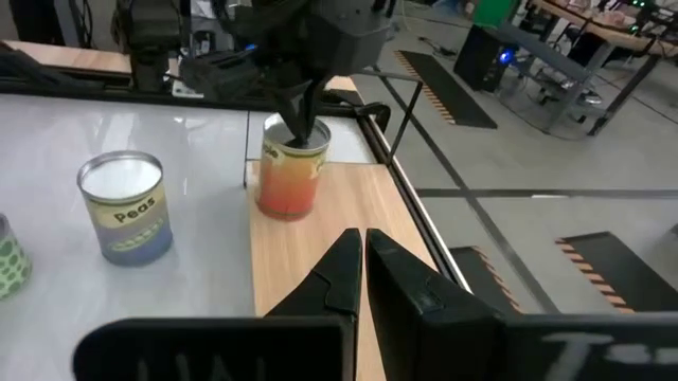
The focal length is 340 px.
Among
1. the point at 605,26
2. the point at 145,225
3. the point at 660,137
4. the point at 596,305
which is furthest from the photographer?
the point at 660,137

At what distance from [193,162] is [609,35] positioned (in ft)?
10.199

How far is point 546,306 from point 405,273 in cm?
176.5

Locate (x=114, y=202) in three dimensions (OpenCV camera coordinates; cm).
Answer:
(-18.7, 1.1, 29.1)

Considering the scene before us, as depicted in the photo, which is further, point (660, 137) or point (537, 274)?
point (660, 137)

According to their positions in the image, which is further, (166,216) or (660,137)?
(660,137)

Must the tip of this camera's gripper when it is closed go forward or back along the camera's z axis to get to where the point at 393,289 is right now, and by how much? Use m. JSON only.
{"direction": "back", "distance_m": 0.036}

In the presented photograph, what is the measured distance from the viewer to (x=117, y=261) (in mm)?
342

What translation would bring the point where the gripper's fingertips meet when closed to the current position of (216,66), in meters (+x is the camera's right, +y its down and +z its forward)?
(-0.093, -0.104, 0.128)

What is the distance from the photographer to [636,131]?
3.353 m

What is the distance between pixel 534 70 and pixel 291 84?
154.11 inches

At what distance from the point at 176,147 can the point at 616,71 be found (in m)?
4.367

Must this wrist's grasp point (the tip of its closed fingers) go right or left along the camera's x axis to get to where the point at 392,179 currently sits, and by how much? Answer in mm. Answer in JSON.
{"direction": "right", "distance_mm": 68}

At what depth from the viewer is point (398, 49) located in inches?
152.20

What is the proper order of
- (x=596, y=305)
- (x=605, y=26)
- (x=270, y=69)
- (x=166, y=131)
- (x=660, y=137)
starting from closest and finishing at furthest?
(x=270, y=69) → (x=166, y=131) → (x=596, y=305) → (x=605, y=26) → (x=660, y=137)

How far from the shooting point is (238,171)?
493 mm

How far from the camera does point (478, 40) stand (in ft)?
11.132

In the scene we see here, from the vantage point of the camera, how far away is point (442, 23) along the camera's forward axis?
5.000 meters

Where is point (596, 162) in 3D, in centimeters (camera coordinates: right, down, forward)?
(205.9, -21.5, 270.5)

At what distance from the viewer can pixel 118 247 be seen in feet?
1.072

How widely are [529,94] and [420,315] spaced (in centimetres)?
400.9

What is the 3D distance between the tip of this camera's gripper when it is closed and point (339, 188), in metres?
0.334

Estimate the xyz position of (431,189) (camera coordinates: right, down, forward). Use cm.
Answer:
(54.4, 0.2, 197.3)

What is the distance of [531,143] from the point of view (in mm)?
2727

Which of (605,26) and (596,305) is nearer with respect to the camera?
(596,305)

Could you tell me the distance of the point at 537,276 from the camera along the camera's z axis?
64.11 inches

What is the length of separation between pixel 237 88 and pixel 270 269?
0.583 ft
